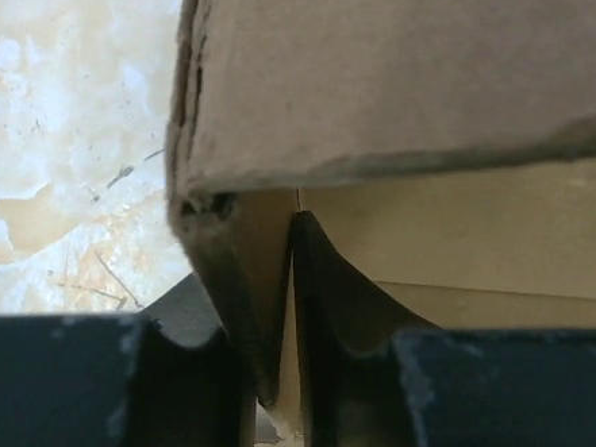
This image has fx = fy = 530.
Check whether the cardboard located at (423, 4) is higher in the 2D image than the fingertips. Yes.
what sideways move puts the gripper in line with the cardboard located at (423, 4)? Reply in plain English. Close to 1.6 cm to the right.
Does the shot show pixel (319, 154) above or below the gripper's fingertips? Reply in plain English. In the shot, pixel (319, 154) is above the gripper's fingertips.
